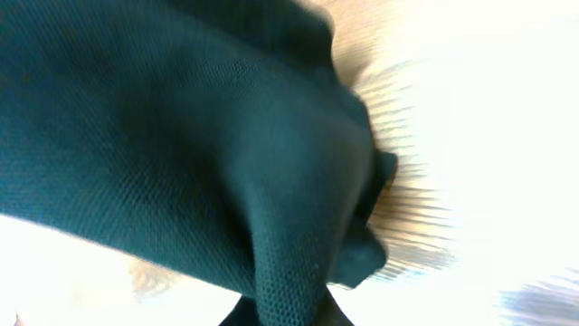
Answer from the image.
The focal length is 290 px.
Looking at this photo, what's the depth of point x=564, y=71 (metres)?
about 0.192 metres
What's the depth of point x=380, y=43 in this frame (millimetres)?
about 283 millimetres
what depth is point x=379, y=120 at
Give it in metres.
about 0.269 metres
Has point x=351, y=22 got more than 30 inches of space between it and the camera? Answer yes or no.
no
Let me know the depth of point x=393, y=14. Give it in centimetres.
about 28.0 centimetres
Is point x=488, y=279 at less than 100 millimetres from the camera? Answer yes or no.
no
